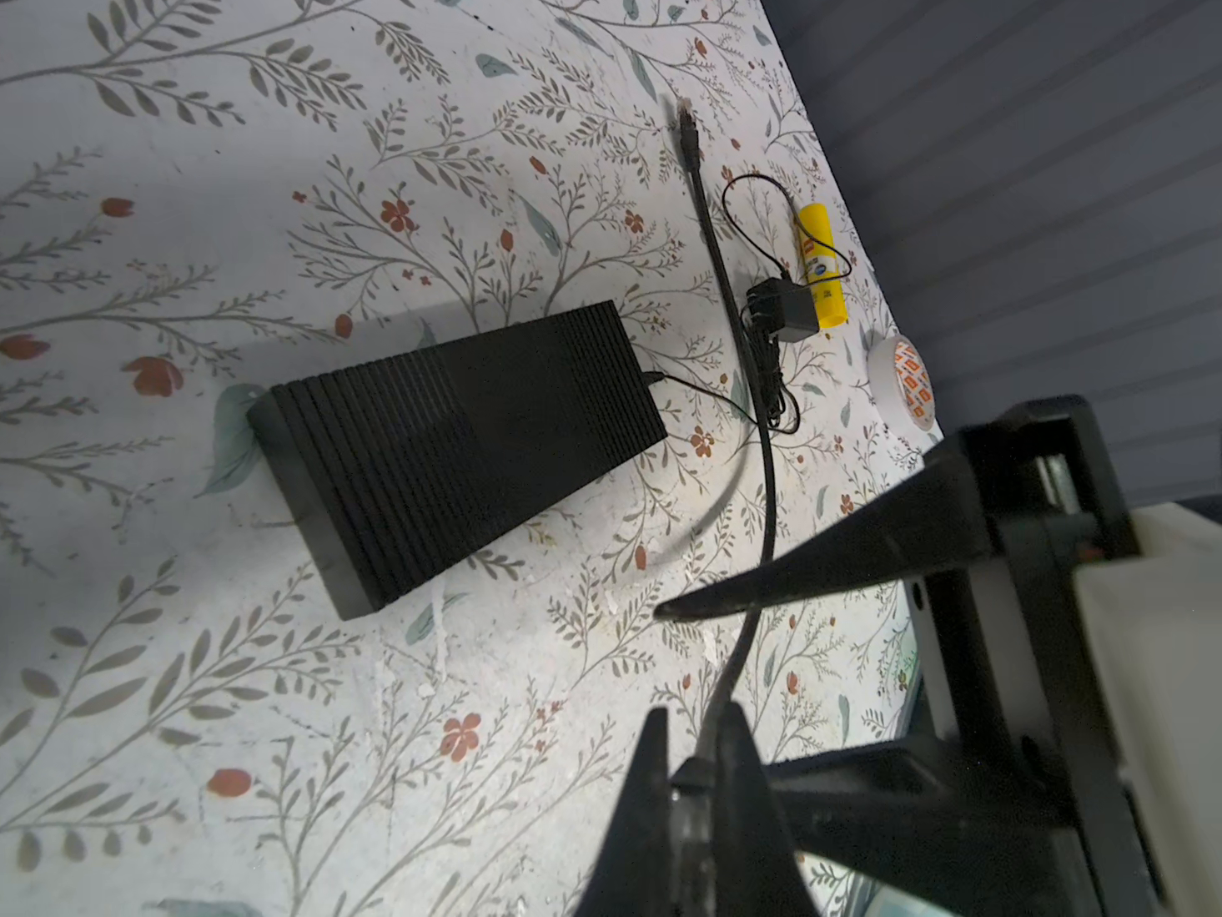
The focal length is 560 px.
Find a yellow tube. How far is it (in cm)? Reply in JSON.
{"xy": [817, 251], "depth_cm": 46.6}
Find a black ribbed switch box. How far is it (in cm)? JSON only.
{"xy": [421, 449], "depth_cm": 18.1}
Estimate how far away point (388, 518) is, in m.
0.17
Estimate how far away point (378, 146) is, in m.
0.22
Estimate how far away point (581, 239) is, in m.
0.29
